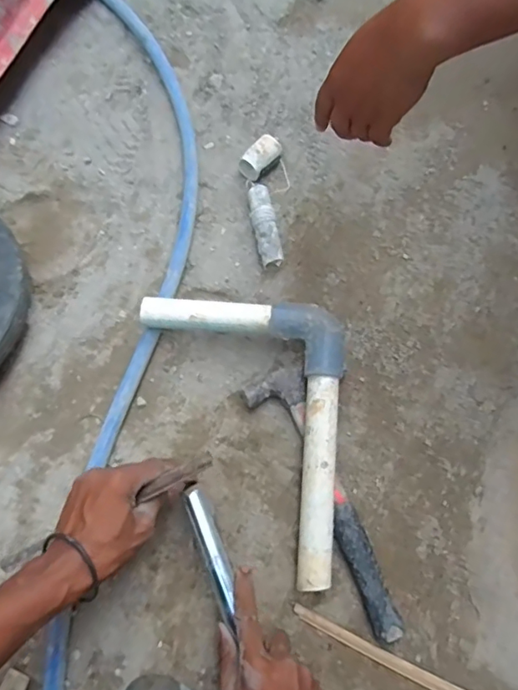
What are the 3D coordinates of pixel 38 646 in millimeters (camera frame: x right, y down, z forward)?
(-205, 280, 487)

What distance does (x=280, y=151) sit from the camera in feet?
2.135

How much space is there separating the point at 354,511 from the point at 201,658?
0.199 m

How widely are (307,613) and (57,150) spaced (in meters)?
0.613

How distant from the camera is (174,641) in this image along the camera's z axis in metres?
0.497

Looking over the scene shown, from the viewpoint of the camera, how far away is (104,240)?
0.636 metres

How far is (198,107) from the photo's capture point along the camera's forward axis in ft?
2.275

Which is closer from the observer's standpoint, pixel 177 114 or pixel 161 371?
pixel 161 371

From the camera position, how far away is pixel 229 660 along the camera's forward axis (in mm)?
445

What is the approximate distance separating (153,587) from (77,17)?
0.736 meters

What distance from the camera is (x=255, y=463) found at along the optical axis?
556 mm

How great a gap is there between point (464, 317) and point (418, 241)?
0.109 metres

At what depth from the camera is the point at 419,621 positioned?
1.678 ft

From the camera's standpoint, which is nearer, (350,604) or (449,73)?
(350,604)

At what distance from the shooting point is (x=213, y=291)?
2.041 ft

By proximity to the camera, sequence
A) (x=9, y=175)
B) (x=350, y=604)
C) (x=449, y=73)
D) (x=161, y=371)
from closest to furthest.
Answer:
(x=350, y=604), (x=161, y=371), (x=9, y=175), (x=449, y=73)

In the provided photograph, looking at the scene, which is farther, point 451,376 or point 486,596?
point 451,376

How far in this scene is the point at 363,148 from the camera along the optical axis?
27.27 inches

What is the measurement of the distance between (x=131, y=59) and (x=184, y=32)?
0.284ft

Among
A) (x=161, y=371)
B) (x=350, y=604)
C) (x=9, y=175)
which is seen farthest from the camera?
(x=9, y=175)

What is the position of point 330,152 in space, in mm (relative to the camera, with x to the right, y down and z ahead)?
(94, -253, 691)

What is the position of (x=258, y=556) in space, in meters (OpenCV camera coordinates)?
(0.000, 0.212, 0.526)

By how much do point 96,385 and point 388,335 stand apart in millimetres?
335
